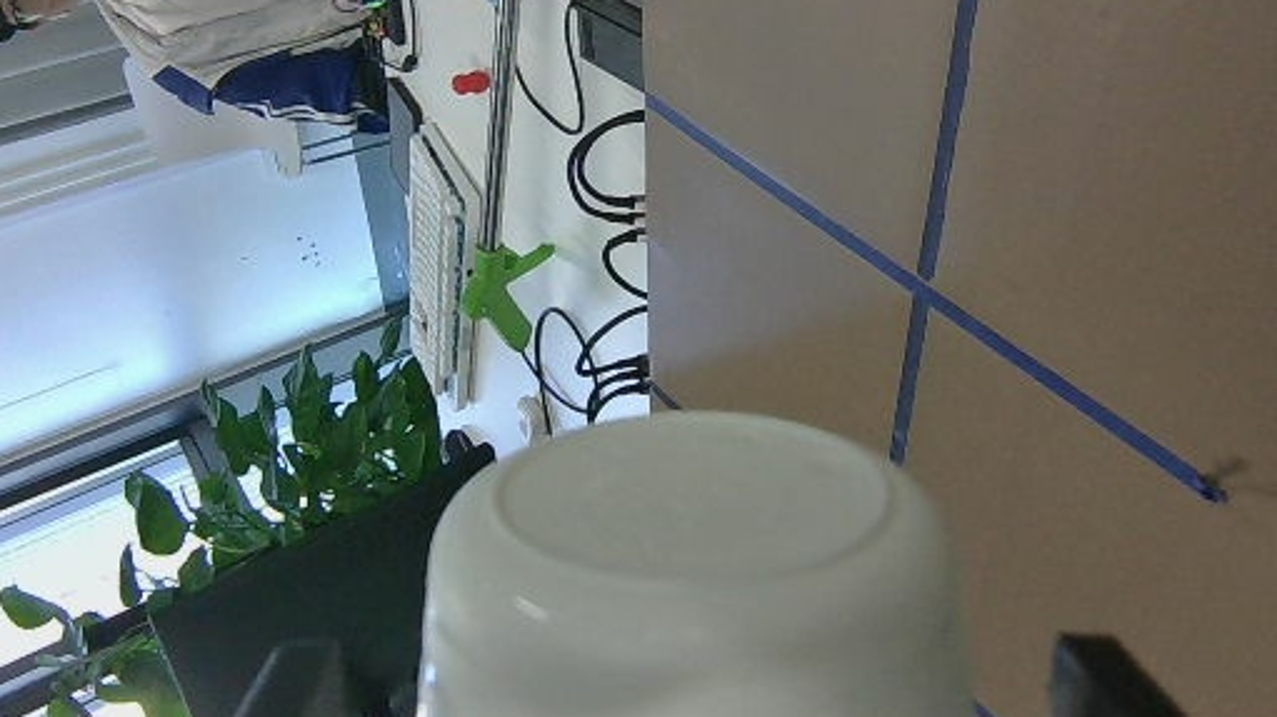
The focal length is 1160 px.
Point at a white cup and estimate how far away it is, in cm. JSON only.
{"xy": [693, 640], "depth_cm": 10.9}
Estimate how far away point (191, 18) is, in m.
1.48
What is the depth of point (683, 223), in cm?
73.4
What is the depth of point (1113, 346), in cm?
46.8
